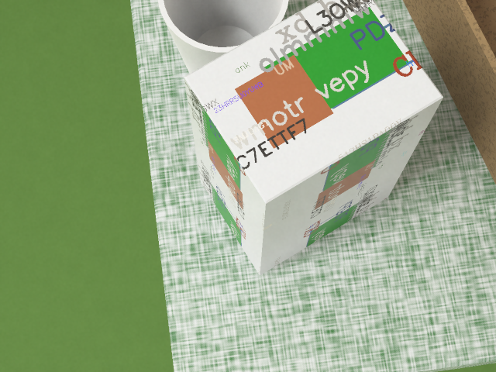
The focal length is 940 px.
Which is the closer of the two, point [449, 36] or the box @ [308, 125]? the box @ [308, 125]
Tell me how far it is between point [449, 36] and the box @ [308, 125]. 0.183 metres
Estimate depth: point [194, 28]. 0.575 metres
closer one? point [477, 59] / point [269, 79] point [269, 79]
